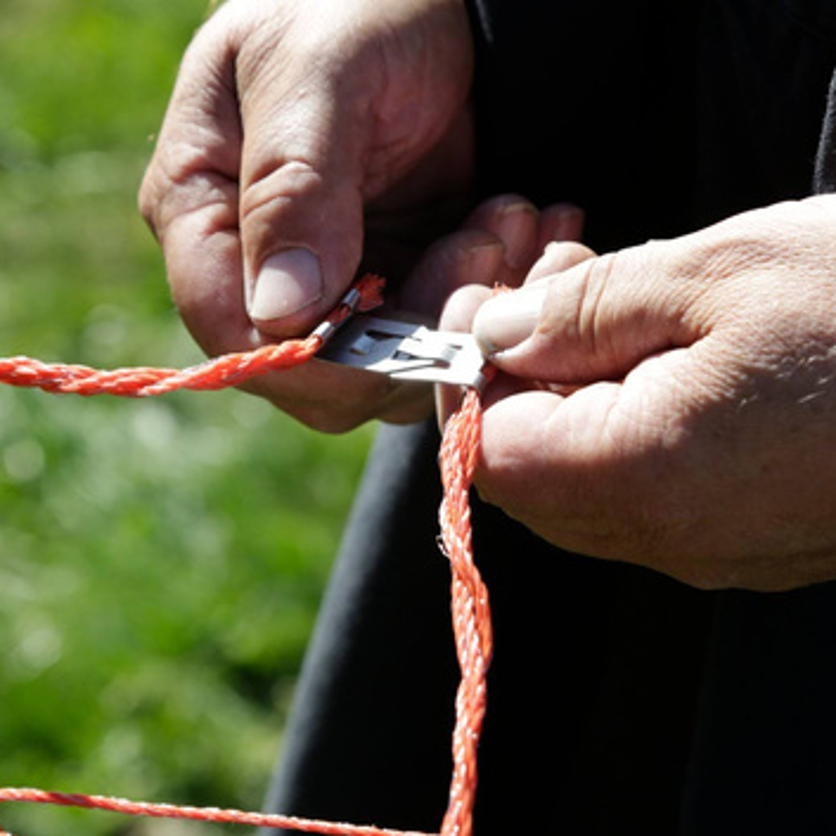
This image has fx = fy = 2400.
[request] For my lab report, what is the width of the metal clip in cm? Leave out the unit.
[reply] 1.2
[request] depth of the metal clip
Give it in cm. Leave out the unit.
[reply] 51.6
